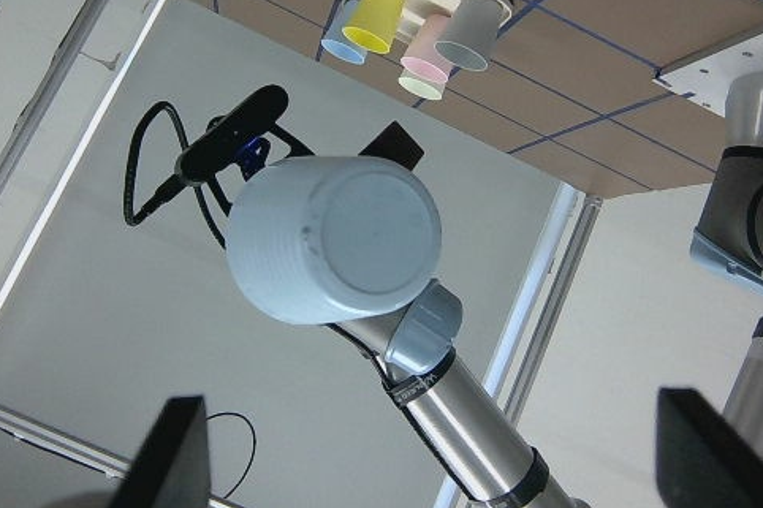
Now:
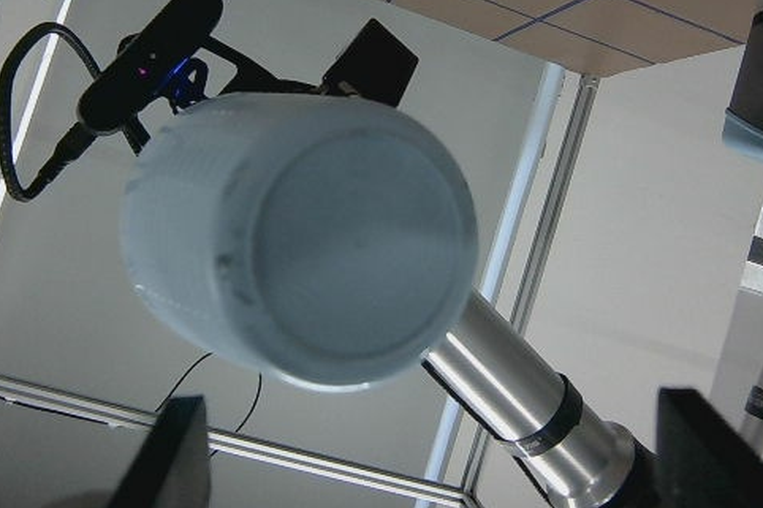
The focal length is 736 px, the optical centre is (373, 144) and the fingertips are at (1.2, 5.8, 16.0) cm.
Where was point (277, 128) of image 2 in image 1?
[338, 160]
